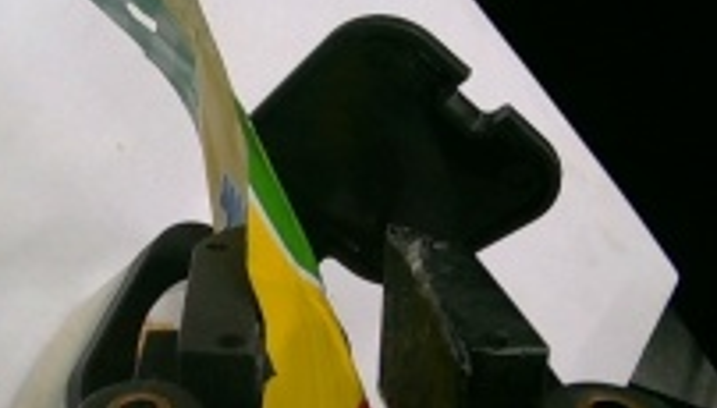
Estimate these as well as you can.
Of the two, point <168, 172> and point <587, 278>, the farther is point <587, 278>.
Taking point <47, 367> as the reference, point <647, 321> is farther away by 246 millimetres.
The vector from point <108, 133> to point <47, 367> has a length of 103 millimetres.
